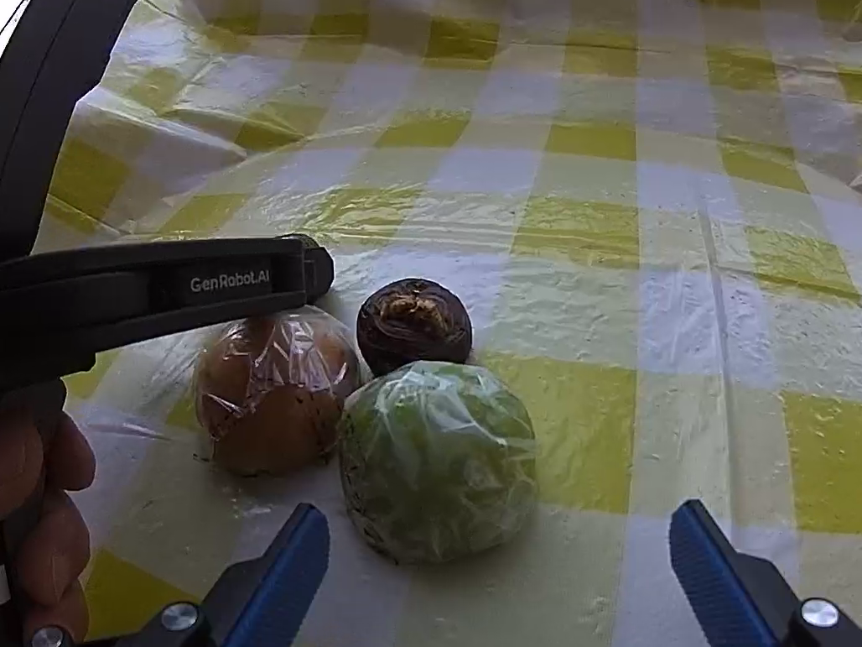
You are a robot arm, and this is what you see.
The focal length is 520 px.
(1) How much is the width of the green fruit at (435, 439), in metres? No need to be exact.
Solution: Probably around 0.05 metres.
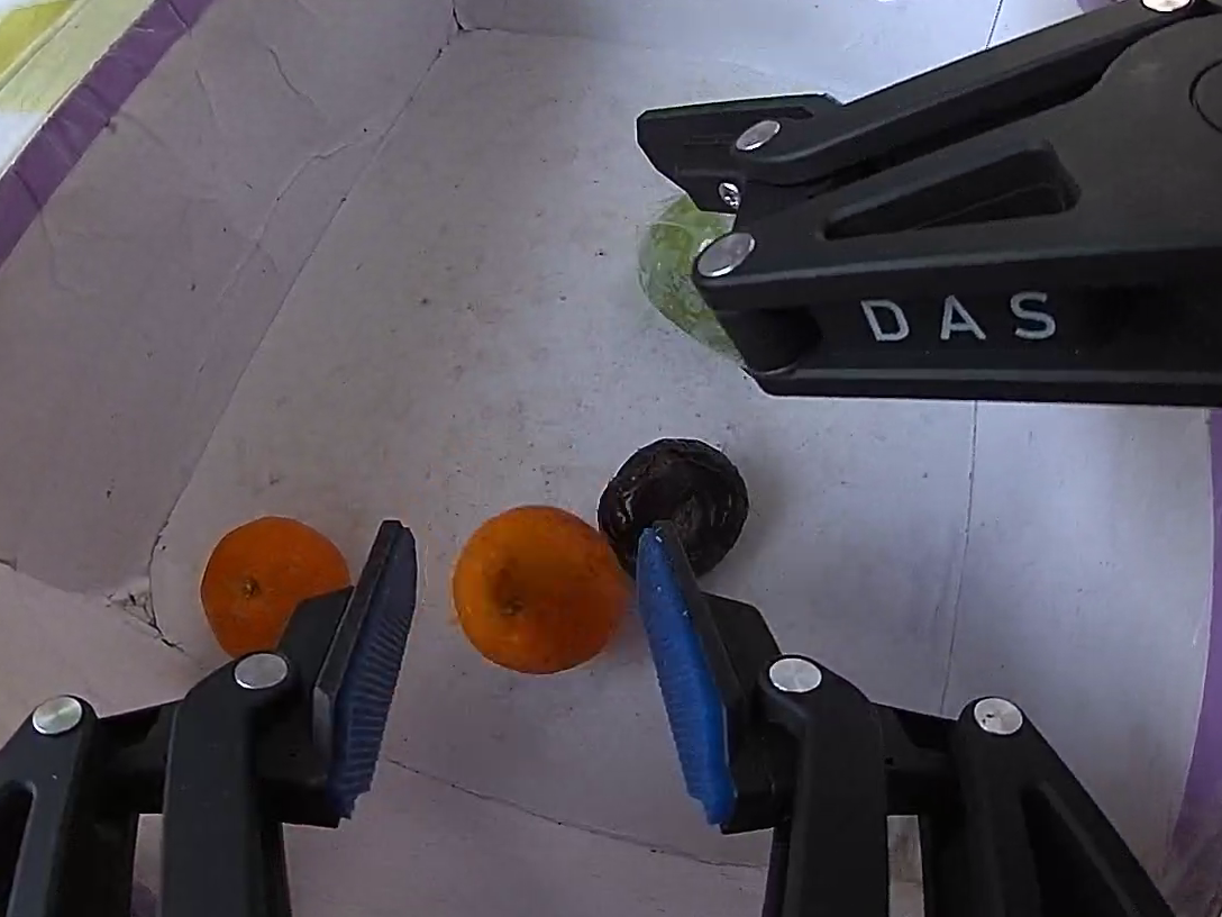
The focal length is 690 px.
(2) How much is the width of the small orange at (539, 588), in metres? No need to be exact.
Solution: Probably around 0.04 metres.
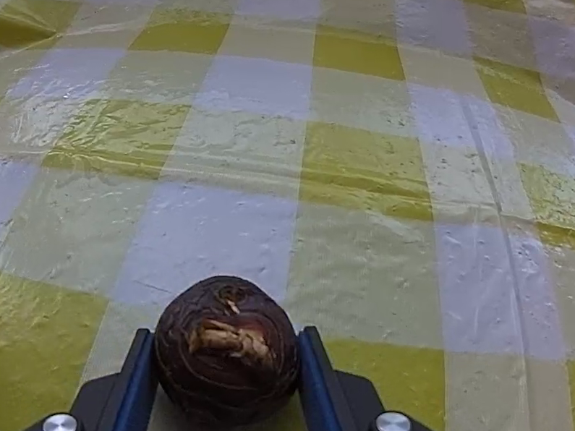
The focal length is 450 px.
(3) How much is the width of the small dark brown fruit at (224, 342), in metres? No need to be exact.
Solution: Probably around 0.04 metres.
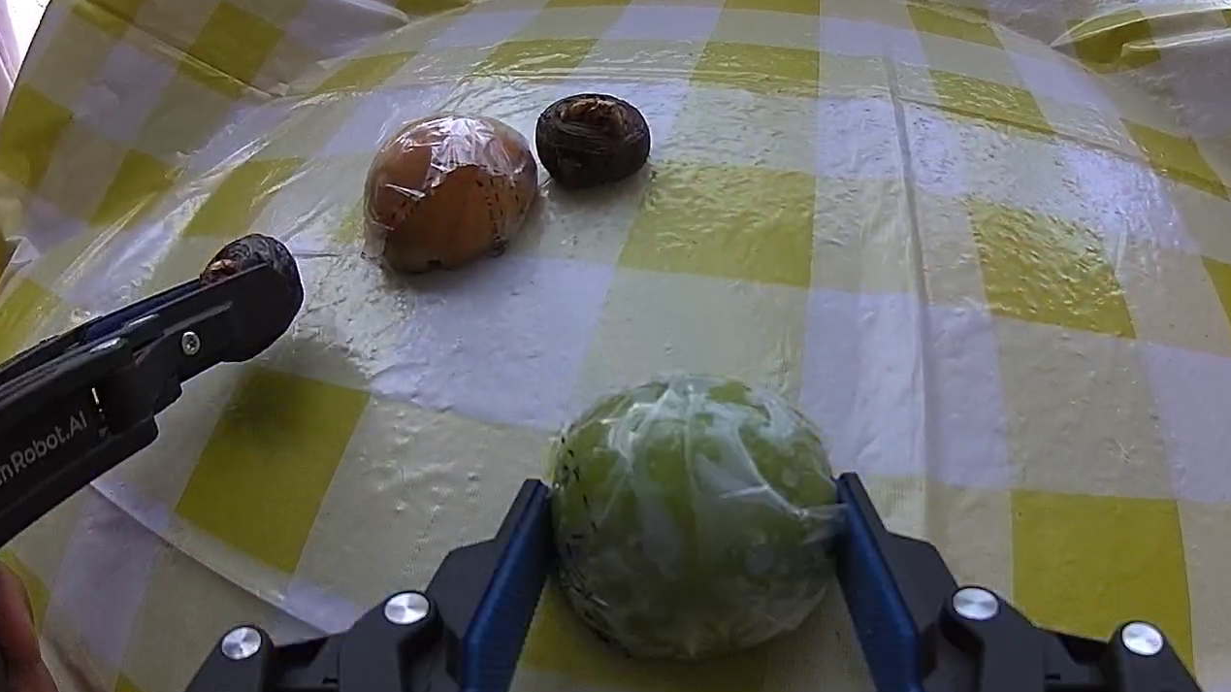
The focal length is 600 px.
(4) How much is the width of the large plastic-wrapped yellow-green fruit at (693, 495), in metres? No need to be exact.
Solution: Probably around 0.05 metres.
